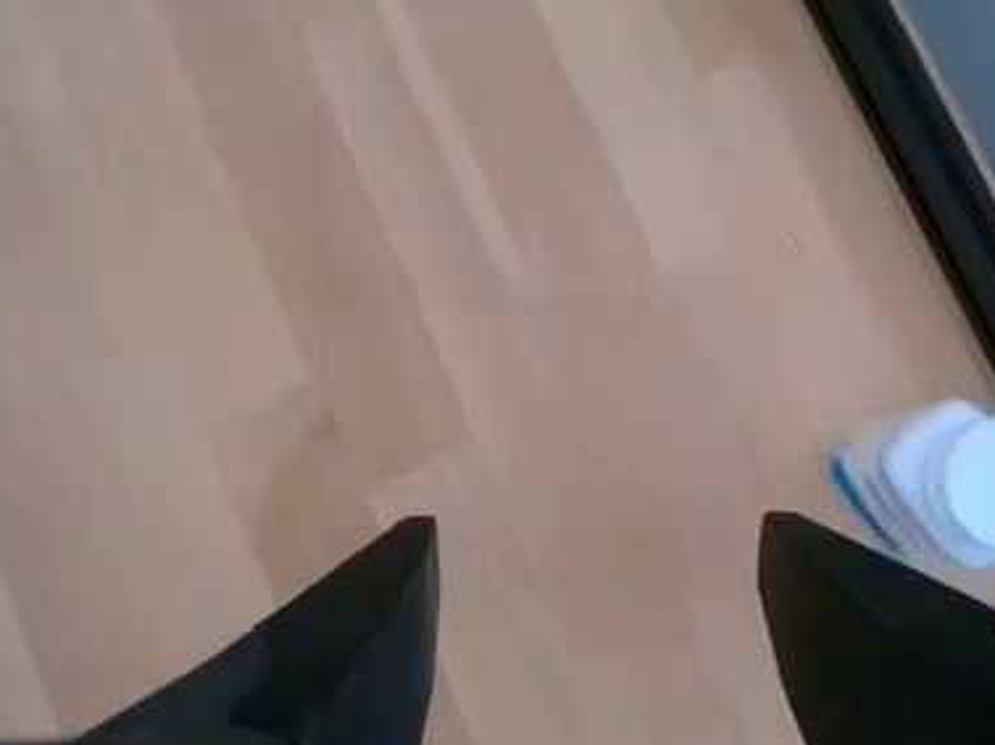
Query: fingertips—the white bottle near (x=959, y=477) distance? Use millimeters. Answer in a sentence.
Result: From the end effector fingertips to the white bottle near (x=959, y=477) it is 175 millimeters.
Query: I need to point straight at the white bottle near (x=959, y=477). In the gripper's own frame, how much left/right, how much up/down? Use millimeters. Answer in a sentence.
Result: To line the gripper up with the white bottle near (x=959, y=477) in its own frame, it should move 113 millimeters to the right and 49 millimeters down.
